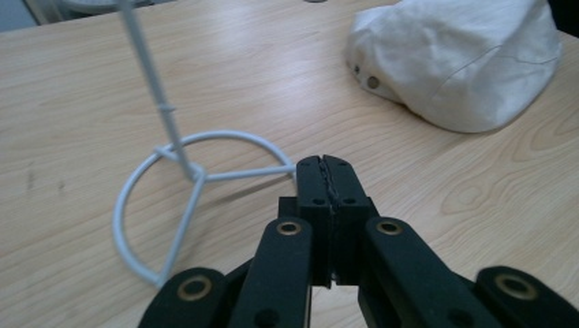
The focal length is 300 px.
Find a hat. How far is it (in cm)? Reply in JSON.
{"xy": [455, 58], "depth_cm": 23.9}
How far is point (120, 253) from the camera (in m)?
0.189
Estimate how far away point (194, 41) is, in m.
0.374
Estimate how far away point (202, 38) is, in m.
0.380
